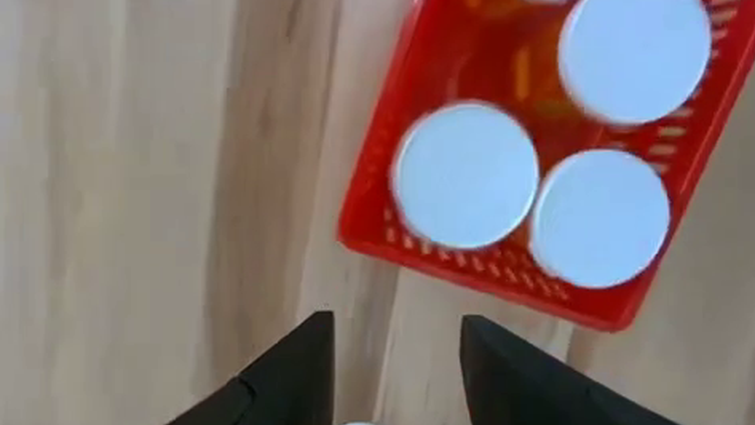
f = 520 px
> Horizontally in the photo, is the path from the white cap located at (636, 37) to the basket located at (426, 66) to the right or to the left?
Left
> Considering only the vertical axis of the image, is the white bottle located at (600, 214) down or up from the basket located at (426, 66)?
Down
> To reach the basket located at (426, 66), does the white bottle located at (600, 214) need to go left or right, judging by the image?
Left
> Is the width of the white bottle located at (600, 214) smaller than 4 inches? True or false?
True
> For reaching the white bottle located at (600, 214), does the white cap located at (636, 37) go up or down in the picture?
Down
